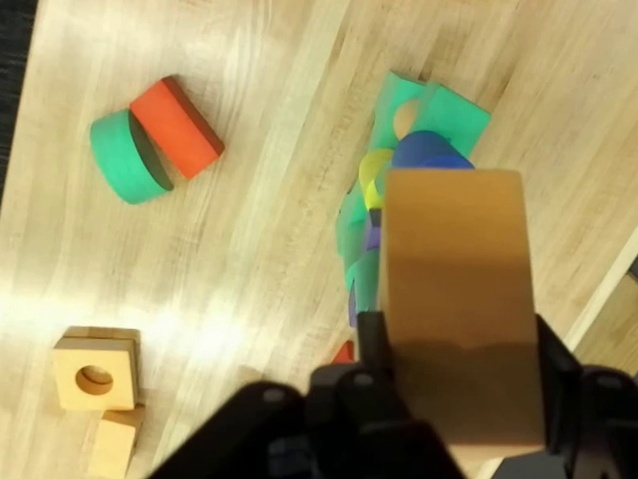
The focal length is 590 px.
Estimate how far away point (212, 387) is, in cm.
64.6
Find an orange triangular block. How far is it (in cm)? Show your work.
Position in the image: (459, 256)
Edges: (386, 333), (535, 317)
Size in the image = √((535 - 386)² + (333 - 317)²) = 150 px
Actual size ≈ 4.0 cm
Distance = focal length × actual size / size in the image = 590 × 4.0 / 150 = 15.7 cm
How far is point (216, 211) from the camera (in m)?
0.558
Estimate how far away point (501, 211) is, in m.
0.166
